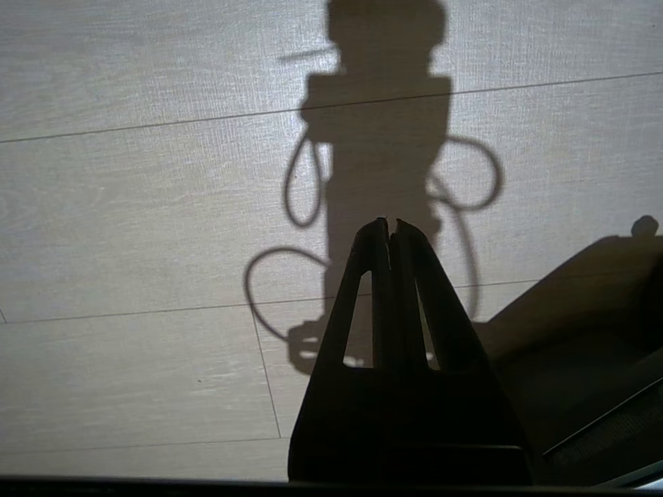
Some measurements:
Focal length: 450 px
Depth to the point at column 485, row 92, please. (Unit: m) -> 0.40
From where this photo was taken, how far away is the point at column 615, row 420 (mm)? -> 290
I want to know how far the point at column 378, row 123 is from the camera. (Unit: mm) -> 414
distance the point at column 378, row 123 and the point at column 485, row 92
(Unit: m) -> 0.10
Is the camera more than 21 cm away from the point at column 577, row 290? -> Yes.
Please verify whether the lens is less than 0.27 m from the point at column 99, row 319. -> No.
